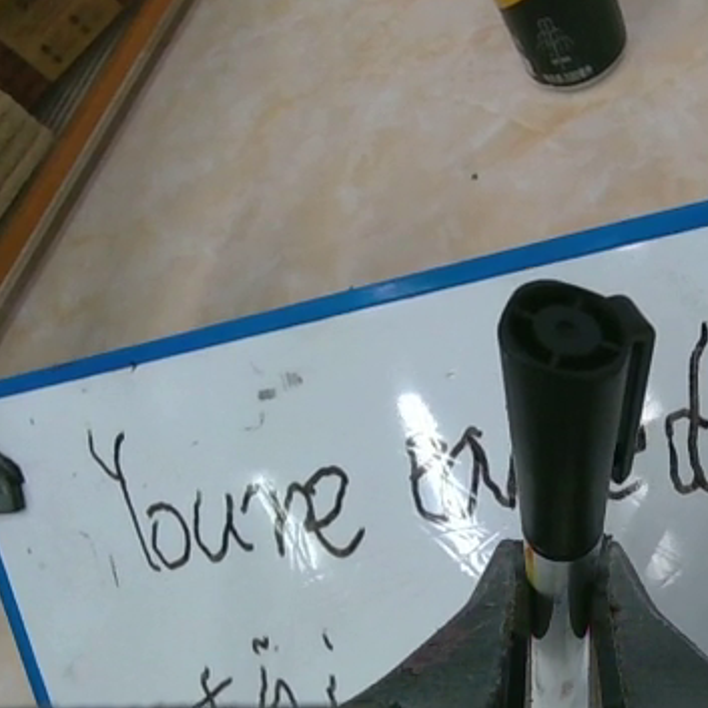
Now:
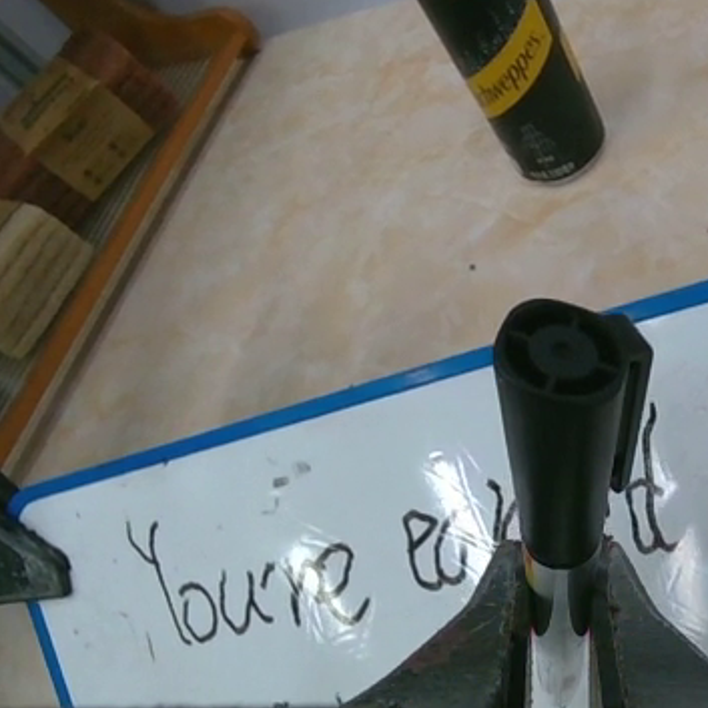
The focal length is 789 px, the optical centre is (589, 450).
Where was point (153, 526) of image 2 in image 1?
[118, 438]
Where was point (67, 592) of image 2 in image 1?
[19, 507]
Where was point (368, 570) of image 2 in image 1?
[363, 498]
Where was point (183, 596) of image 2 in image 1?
[152, 517]
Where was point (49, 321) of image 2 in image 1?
[2, 212]
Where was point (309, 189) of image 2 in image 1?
[295, 82]
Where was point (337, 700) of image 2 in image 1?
[323, 639]
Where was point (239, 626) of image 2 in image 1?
[215, 553]
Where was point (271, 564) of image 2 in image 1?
[253, 487]
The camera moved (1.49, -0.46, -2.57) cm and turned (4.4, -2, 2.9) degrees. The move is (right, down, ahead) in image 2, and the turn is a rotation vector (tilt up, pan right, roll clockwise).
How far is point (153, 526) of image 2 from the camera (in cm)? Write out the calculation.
Same point in image 1: (118, 438)
Lens distortion: small
With the camera's turn undone = (118, 438) rotated by (-4.4, 2, -2.9) degrees = (155, 521)
Shift in y = 521 − 526 = -5 px, too small to triangulate
Estimated depth ≈ 27.0 cm
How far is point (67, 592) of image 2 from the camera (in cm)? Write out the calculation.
Same point in image 1: (19, 507)
Lens distortion: too large to triangulate
Estimated depth ≈ 28.6 cm
